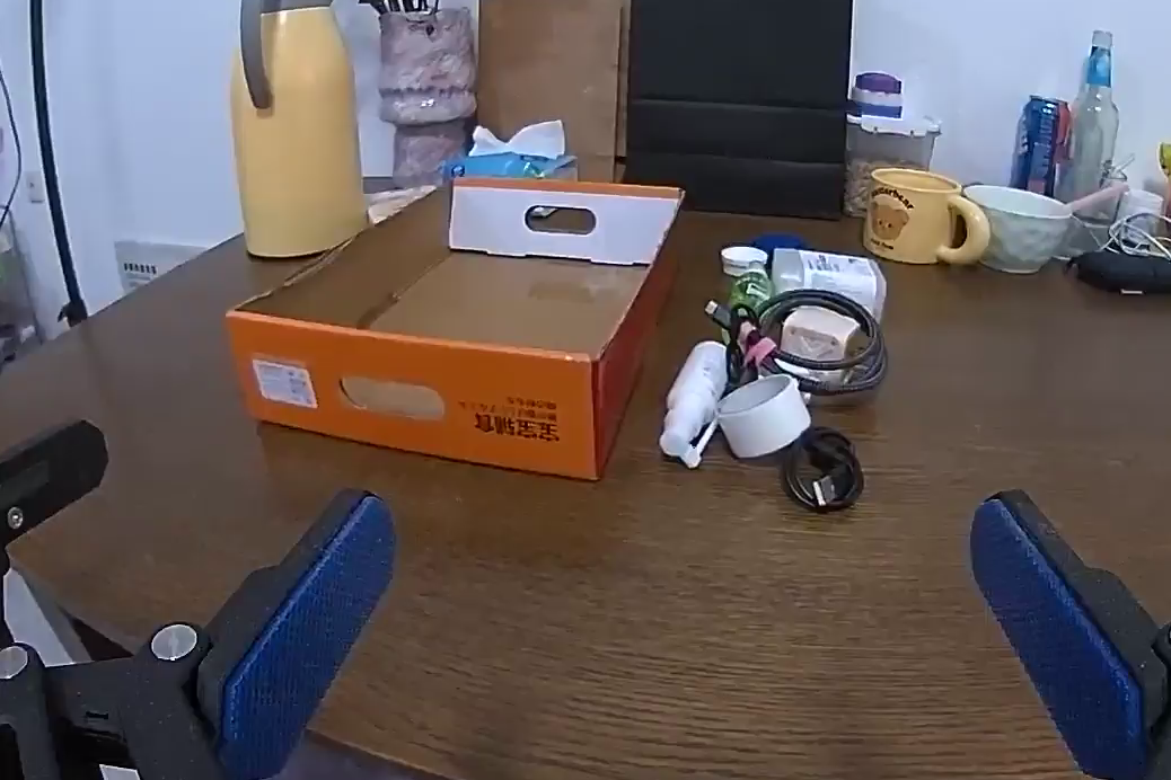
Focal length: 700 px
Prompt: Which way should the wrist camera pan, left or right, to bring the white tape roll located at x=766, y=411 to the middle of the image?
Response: right

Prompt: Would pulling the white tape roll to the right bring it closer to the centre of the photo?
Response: no

